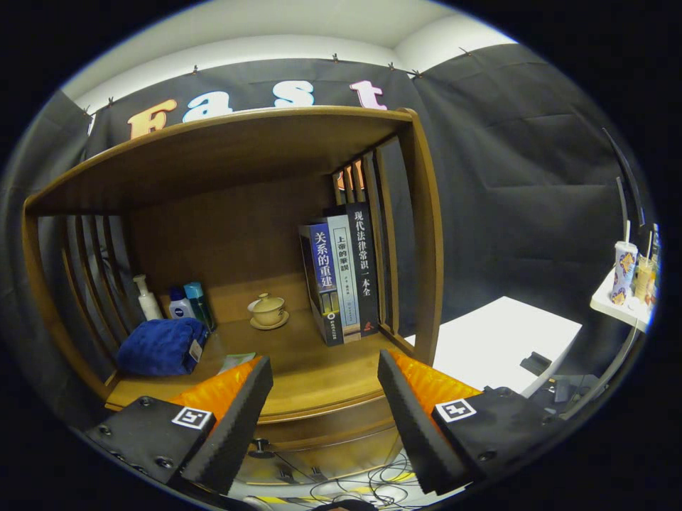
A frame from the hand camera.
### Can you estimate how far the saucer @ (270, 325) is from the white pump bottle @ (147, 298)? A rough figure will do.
0.33 m

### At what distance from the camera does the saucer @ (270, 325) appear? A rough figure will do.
0.50 m

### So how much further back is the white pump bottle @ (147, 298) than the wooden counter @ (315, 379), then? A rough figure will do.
0.11 m

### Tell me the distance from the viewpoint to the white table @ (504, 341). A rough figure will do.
0.52 m

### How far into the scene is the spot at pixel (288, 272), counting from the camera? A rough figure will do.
0.59 m

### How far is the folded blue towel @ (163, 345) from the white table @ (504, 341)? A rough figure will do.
0.85 m

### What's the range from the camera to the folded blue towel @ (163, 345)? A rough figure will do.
0.31 m

